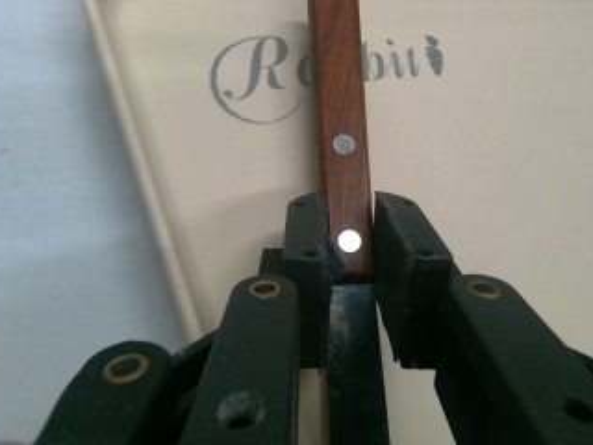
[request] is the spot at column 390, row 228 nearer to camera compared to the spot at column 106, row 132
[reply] Yes
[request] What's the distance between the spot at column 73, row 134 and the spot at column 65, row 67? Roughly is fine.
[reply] It comes to 2 cm.
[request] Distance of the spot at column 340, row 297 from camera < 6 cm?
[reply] No
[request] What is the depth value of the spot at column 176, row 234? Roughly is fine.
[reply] Roughly 10 cm from the viewpoint.
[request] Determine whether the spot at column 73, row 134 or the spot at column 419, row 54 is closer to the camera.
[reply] Pretty sure it's the spot at column 73, row 134.
